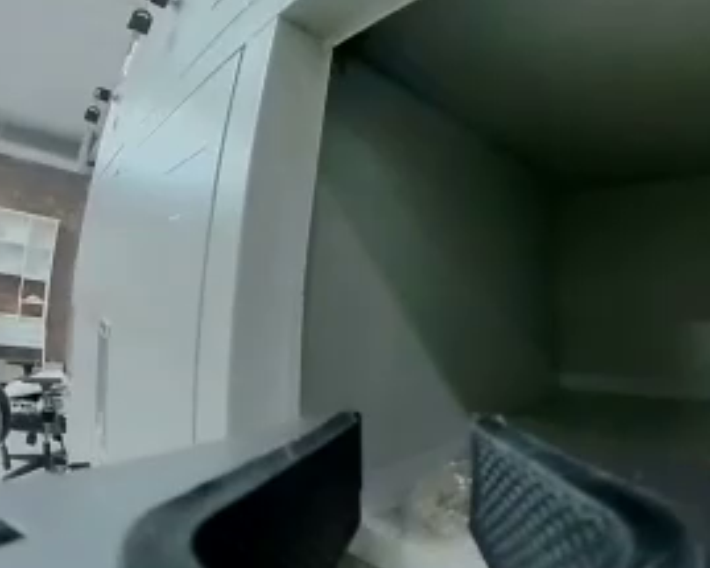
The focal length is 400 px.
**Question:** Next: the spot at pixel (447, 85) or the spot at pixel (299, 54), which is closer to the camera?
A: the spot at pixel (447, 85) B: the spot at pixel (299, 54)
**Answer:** B

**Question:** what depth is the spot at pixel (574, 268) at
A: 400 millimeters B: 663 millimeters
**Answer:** A

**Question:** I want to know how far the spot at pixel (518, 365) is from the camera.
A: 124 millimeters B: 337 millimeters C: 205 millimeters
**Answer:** B

